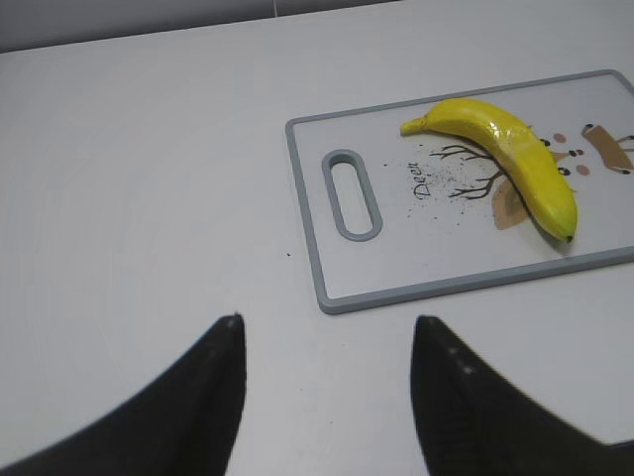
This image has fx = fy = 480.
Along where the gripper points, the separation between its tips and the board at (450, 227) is 29 cm.
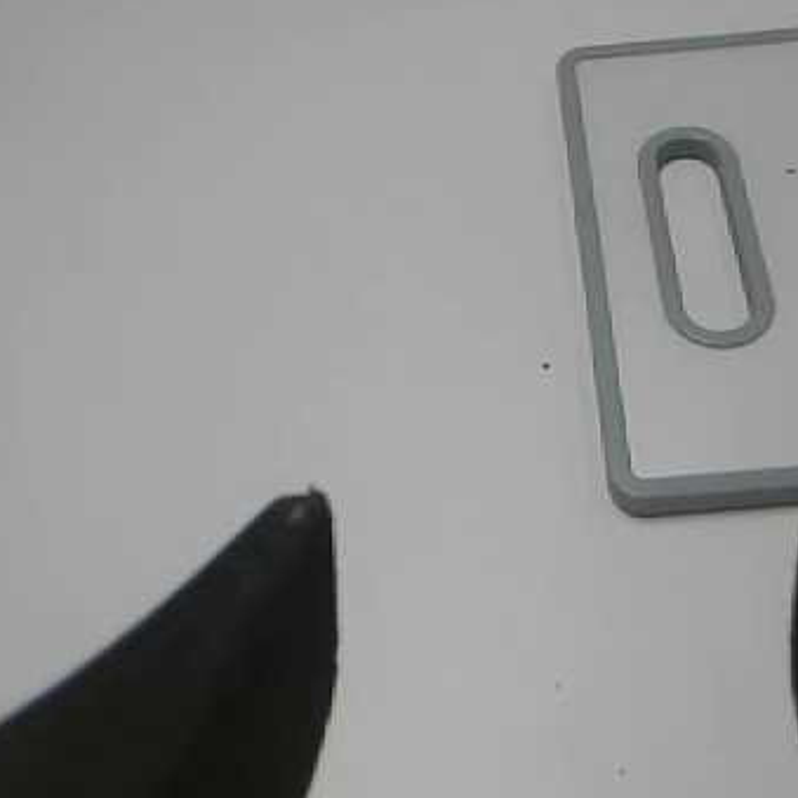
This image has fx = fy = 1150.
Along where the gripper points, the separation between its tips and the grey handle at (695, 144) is 36 cm.
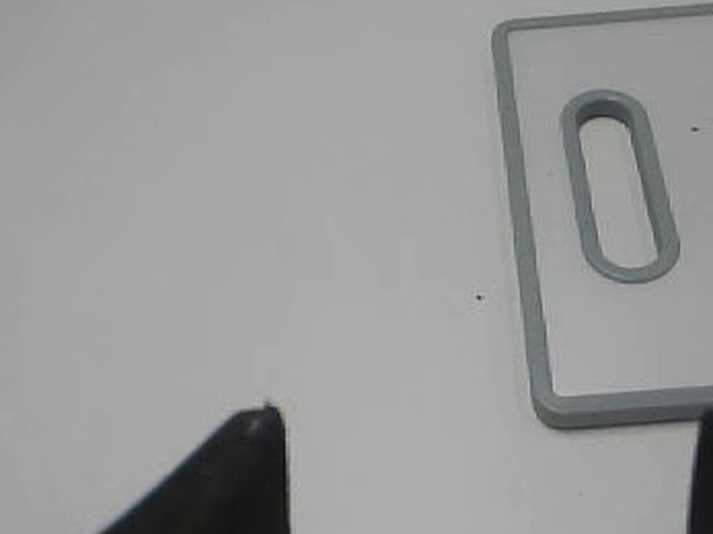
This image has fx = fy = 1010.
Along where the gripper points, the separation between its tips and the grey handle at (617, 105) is 36 cm.
